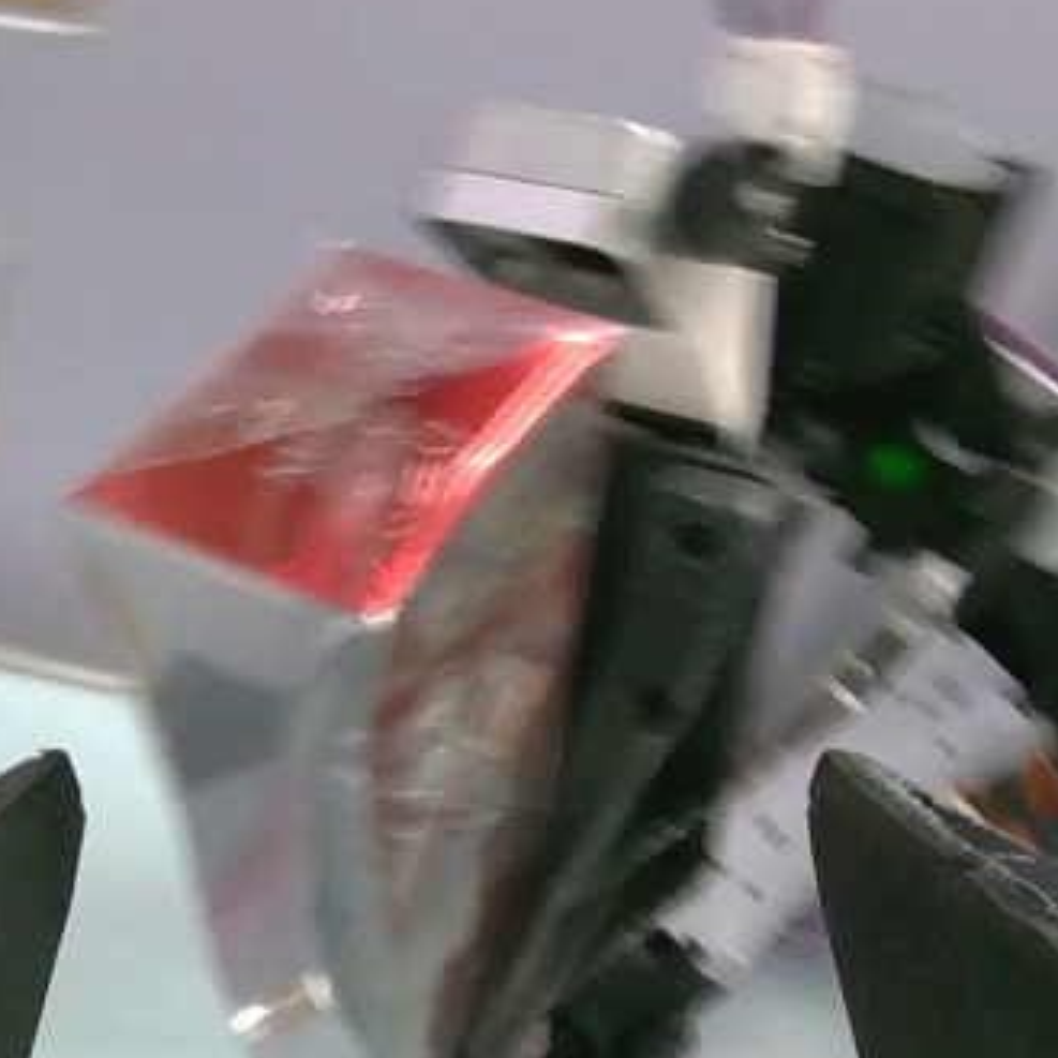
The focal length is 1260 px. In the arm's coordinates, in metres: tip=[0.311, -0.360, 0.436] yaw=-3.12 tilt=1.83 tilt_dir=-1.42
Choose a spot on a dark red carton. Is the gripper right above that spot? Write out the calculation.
Dark red carton: at (352, 464)
Where the gripper would land: below the picture
Offset right in the picture ≈ -0.023 m
Offset up in the picture ≈ 0.018 m
Picture right, in the arm's axes = (cos(yaw), sin(yaw)) = (cos(-3.12), sin(-3.12)) = (-1.000, -0.022)
Picture up, in the arm's axes = (-sin(yaw), cos(yaw)) = (0.022, -1.000)
Move = offset right · picture right + offset up · picture up = -0.023 · (-1.000, -0.022) + 0.018 · (0.022, -1.000) = (0.023, -0.017) m
Goal = tip + move = (0.311, -0.360) + (0.023, -0.017) = (0.334, -0.377) m
Length of the move = √(0.023² + (-0.017)²) = 0.029 m
Lined up (within 0.02 m)? 0.029 ≥ 0.02, so no
